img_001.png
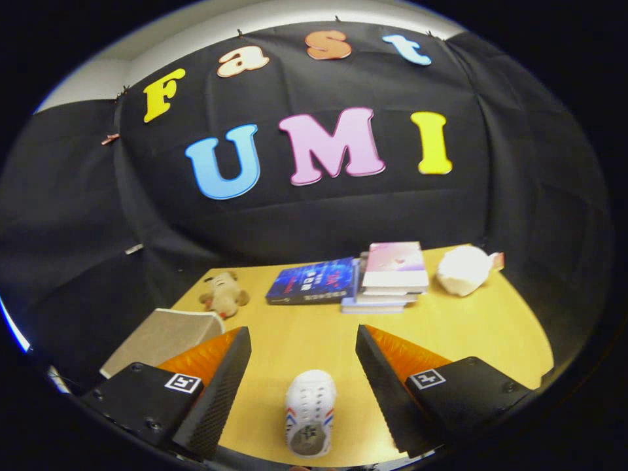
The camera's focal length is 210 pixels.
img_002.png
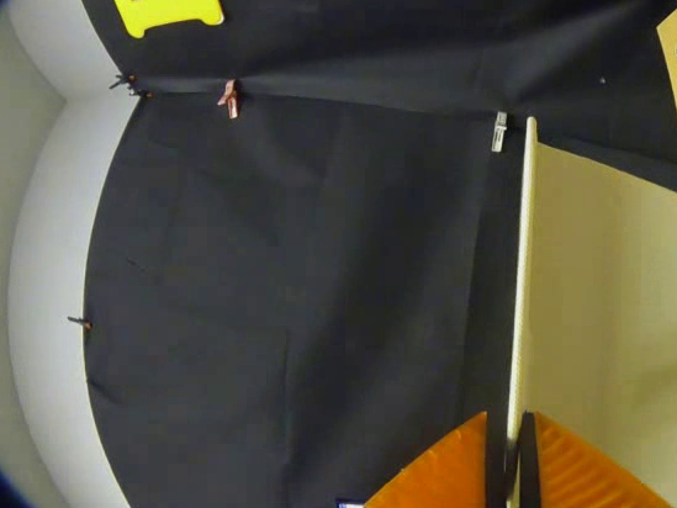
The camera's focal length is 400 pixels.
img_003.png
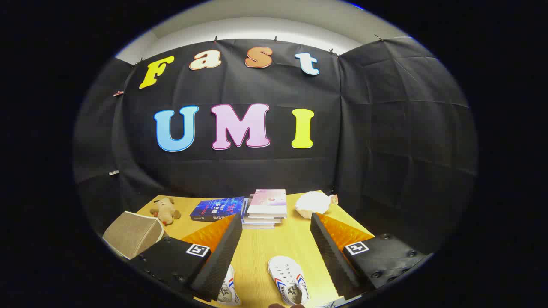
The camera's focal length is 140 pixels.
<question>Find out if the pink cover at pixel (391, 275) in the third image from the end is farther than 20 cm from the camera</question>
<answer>yes</answer>
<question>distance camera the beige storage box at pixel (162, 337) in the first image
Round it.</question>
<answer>29 cm</answer>
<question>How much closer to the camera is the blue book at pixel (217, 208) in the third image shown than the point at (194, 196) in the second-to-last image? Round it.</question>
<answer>39 cm</answer>
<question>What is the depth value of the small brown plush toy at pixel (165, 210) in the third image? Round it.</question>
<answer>48 cm</answer>
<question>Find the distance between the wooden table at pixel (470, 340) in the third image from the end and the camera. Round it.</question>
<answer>32 cm</answer>
